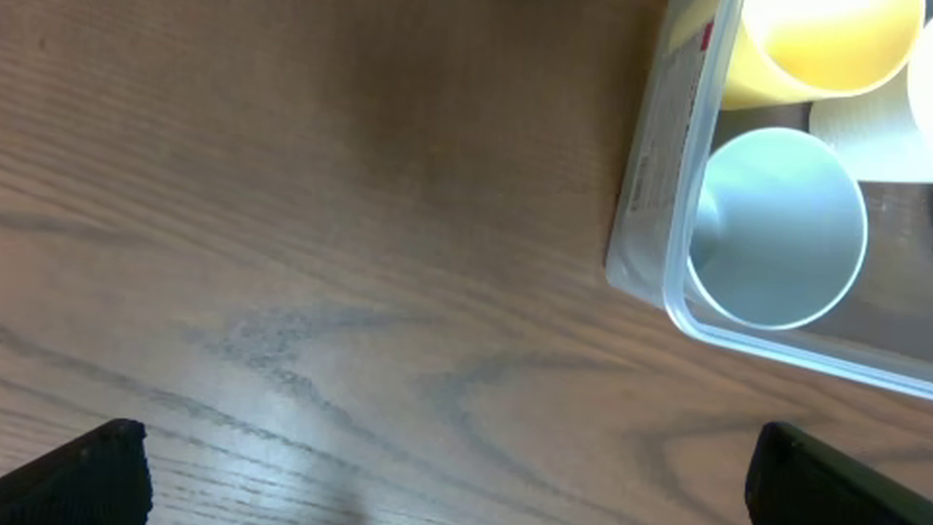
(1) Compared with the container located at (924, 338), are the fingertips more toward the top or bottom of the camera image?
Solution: bottom
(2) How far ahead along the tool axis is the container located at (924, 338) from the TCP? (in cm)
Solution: 20.9 centimeters
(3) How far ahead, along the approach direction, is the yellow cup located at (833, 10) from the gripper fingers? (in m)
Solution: 0.210 meters
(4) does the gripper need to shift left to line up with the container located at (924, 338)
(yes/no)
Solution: no
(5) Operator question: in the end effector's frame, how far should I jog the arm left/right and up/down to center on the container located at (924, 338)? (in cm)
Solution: right by 26.3 centimeters; down by 12.8 centimeters
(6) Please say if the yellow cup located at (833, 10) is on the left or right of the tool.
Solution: right
